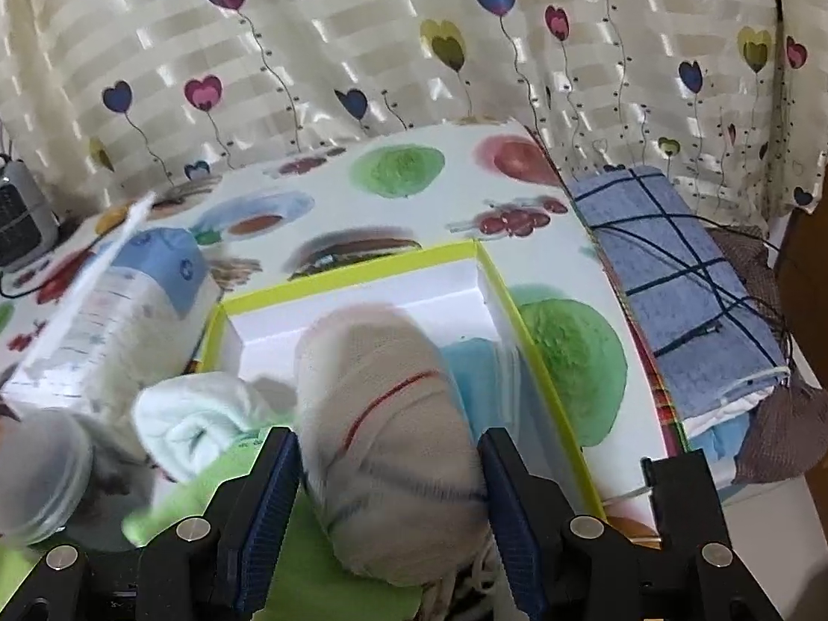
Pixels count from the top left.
To pick up the white cloth at (395, 482), how wide is it across? Use meters. Roughly is fine.
0.04 metres

Which object, the white cloth at (395, 482) or the box at (453, 293), has more distance to the camera?
the box

